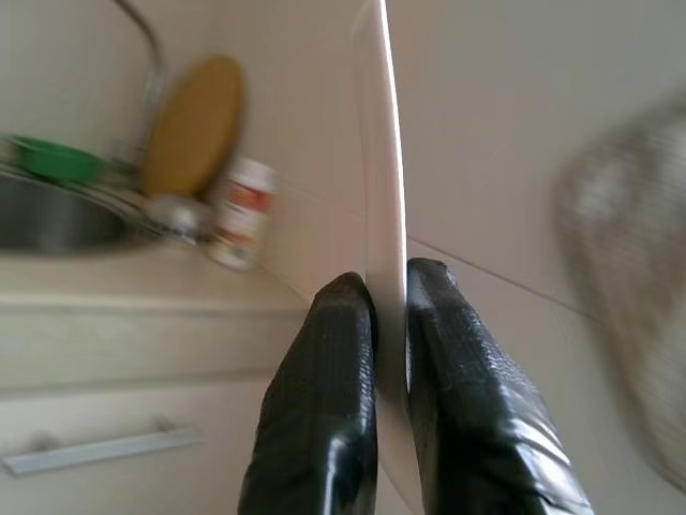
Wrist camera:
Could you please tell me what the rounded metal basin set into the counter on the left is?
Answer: A kitchen sink
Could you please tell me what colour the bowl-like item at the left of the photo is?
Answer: The bowl-like item is green.
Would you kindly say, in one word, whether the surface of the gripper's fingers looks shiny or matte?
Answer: Shiny
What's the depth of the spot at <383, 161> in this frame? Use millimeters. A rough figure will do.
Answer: 81
